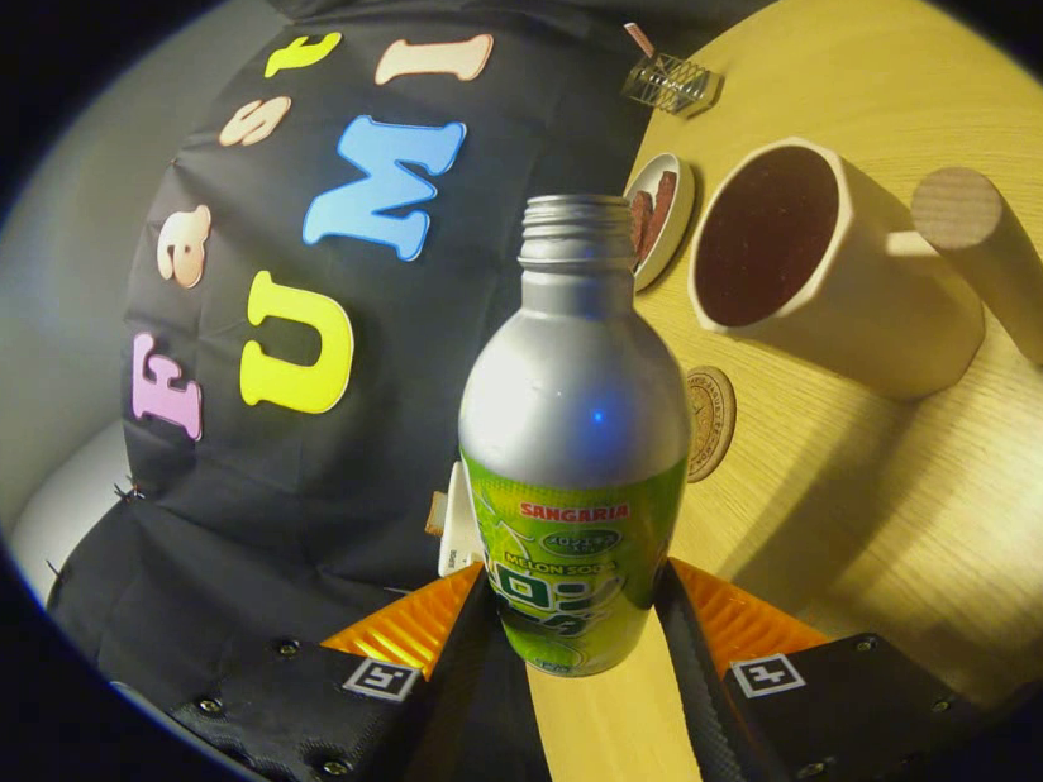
If the cream cup slid sideways at a constant speed, which way, left or right, would get it out of the photo sooner?
right

To keep the bottle at (575,439) from colliding with the cream cup, which sideways direction in the image should it not be moved, right or left?
right

